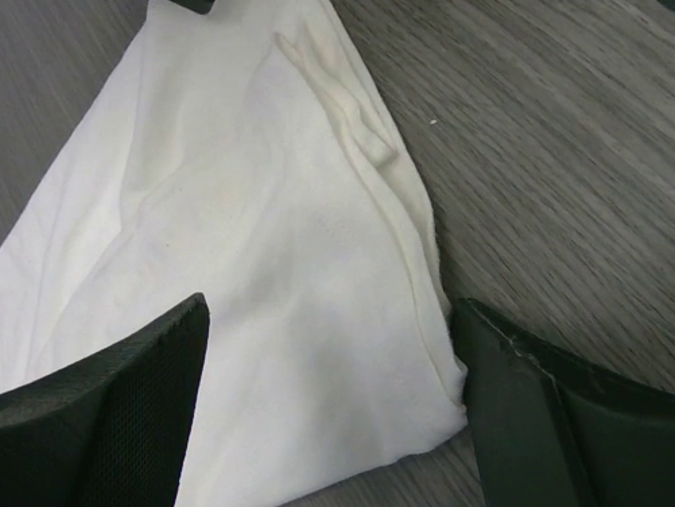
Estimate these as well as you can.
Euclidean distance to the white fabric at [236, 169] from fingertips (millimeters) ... 79
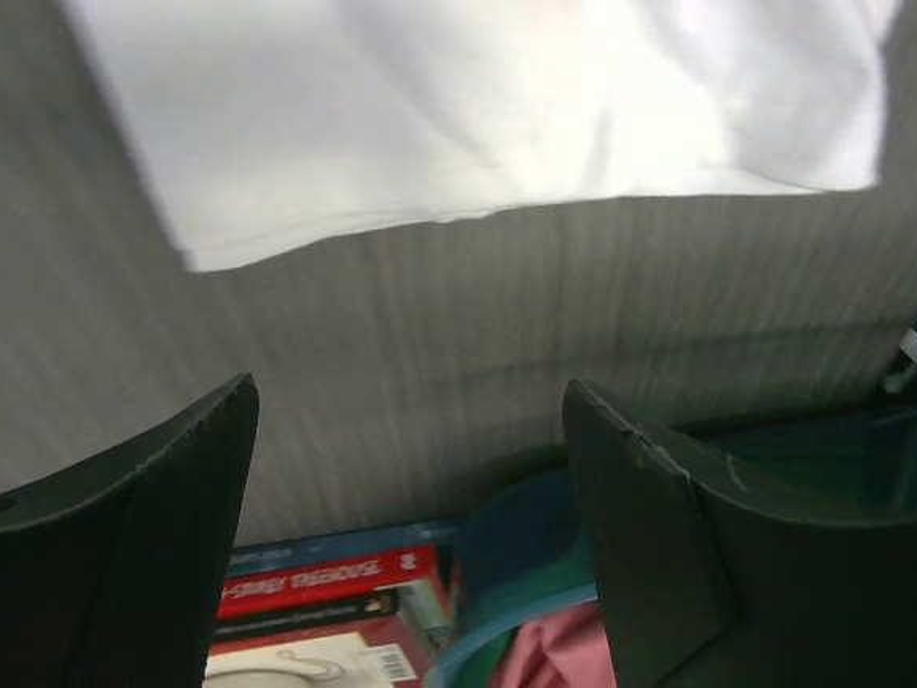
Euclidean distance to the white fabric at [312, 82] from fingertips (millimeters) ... 86
